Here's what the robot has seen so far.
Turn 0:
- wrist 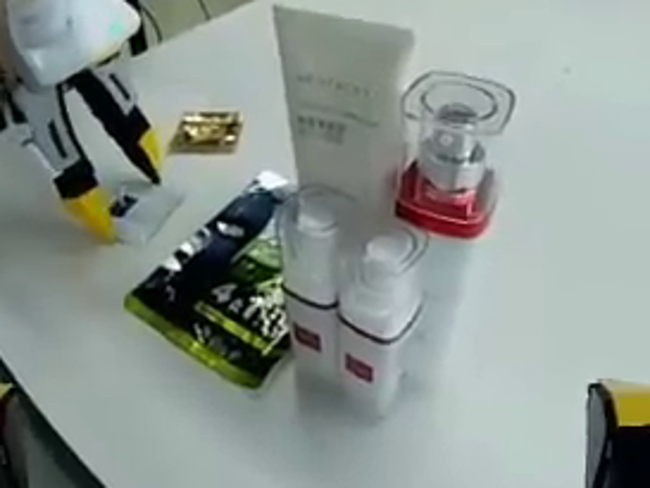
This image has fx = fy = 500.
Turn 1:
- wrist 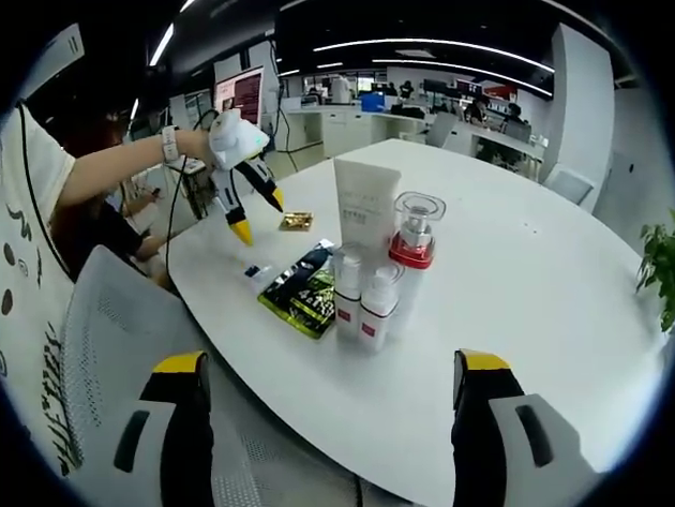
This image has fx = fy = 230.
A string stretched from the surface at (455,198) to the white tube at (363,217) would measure 464 mm.
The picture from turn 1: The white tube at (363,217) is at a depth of 187 mm.
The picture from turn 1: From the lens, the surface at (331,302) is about 292 mm away.
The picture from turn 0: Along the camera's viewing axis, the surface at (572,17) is 664 mm out.
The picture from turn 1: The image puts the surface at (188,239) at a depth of 435 mm.
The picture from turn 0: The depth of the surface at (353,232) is 193 mm.
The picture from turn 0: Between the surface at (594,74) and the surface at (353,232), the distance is 495 mm.
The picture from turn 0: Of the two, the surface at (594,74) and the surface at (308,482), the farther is the surface at (594,74).
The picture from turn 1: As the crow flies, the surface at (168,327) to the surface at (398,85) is 5875 mm.
